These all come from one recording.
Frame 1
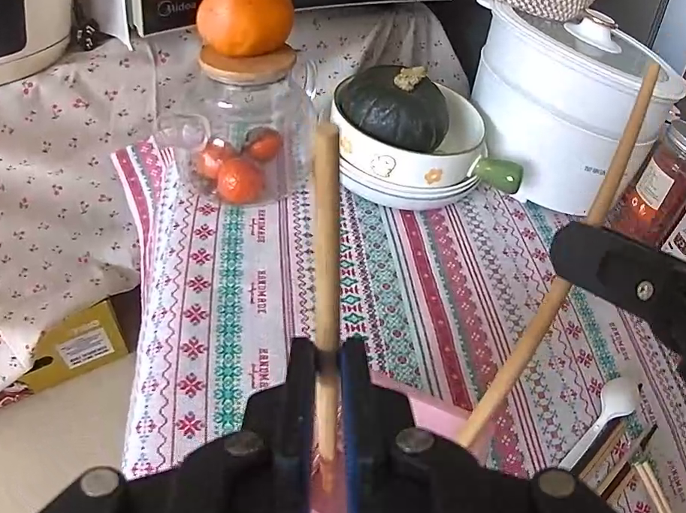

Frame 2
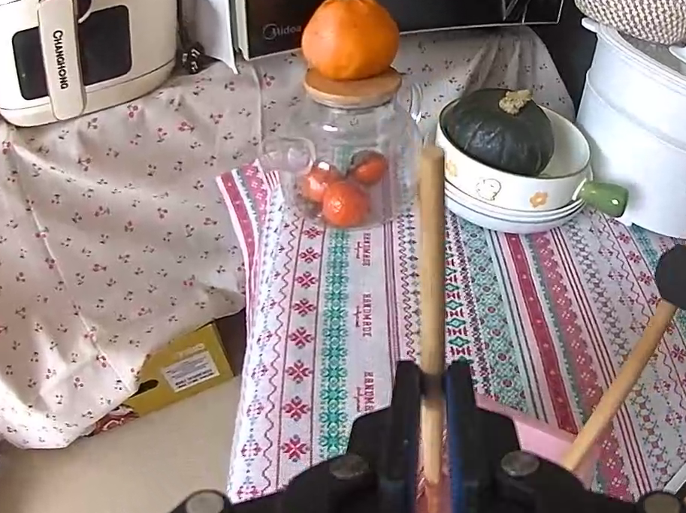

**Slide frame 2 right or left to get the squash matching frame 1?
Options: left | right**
left

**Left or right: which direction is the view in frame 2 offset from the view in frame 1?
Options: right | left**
left

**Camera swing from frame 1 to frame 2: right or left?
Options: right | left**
left

